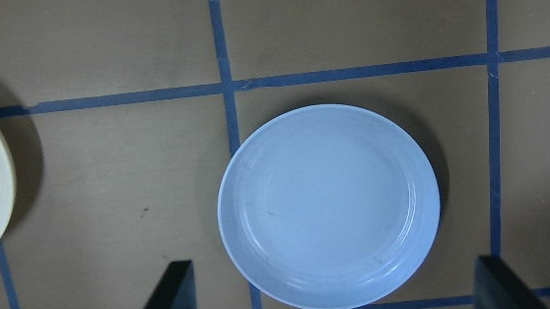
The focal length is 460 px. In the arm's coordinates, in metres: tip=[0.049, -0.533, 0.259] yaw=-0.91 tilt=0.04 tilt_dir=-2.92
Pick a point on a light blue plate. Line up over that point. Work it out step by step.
Light blue plate: pixel (329, 209)
Where the gripper would land: (316, 128)
Gap right in the picture ≈ 0.011 m
Gap up in the picture ≈ -0.080 m
Picture right, in the arm's axes = (cos(yaw), sin(yaw)) = (cos(-0.91), sin(-0.91)) = (0.614, -0.790)
Picture up, in the arm's axes = (-sin(yaw), cos(yaw)) = (0.790, 0.614)
Move = gap right · picture right + gap up · picture up = 0.011 · (0.614, -0.790) + (-0.080) · (0.790, 0.614) = (-0.056, -0.058) m
New position = tip + move = (0.049, -0.533) + (-0.056, -0.058) = (-0.007, -0.591) m
Distance to move = √((-0.056)² + (-0.058)²) = 0.081 m
Lined up before moving (within 0.02 m)? 0.081 ≥ 0.02, so no
